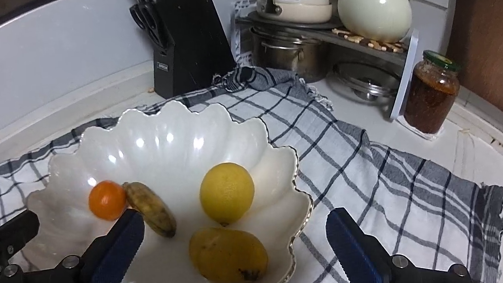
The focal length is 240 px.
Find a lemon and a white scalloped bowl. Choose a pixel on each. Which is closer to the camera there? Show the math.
Lemon: at (227, 189), depth: about 22.0 cm
White scalloped bowl: at (166, 150), depth: about 31.4 cm
Comparison: 22.0 < 31.4
Closer: lemon
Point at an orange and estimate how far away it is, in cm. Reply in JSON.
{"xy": [107, 198], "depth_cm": 22.9}
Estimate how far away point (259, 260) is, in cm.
16.8
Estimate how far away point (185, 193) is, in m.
0.278
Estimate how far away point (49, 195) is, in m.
0.211
